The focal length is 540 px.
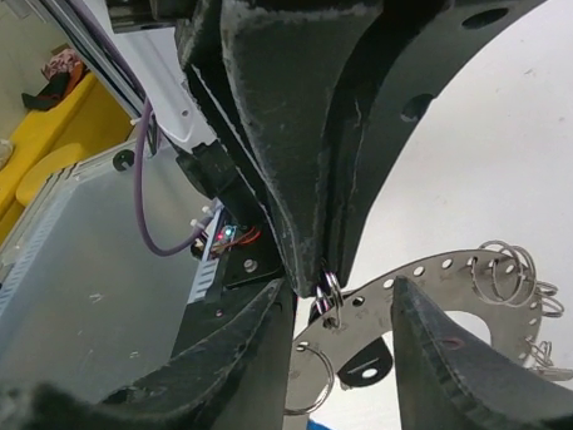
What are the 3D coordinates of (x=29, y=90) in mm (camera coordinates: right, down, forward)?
(-1454, -707, 3270)

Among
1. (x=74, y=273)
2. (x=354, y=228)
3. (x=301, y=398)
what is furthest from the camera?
(x=74, y=273)

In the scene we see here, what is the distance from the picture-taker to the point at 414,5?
0.283 ft

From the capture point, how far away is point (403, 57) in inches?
3.82

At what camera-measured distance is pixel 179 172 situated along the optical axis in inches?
31.42

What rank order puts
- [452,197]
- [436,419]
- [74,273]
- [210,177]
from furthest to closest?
[74,273]
[210,177]
[452,197]
[436,419]

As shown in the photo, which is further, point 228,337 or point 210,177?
point 210,177

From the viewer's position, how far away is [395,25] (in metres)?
0.092

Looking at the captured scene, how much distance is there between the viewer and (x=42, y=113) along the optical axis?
3.060 metres

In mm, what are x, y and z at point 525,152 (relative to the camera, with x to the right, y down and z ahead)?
(221, -58, 477)

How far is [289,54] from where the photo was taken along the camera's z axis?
8.4cm

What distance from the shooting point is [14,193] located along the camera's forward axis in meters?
2.459

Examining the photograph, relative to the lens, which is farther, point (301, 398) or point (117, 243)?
point (117, 243)

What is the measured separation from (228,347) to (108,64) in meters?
0.724

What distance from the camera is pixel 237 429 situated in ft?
0.226

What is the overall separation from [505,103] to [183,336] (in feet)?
1.314

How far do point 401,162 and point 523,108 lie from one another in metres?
0.133

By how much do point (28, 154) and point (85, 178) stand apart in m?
1.934

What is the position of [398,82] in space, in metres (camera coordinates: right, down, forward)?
(0.022, -0.026, 0.106)

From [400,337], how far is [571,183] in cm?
37.7

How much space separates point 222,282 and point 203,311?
3.5cm

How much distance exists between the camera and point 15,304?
76.7 centimetres

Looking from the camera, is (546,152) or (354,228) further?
(546,152)
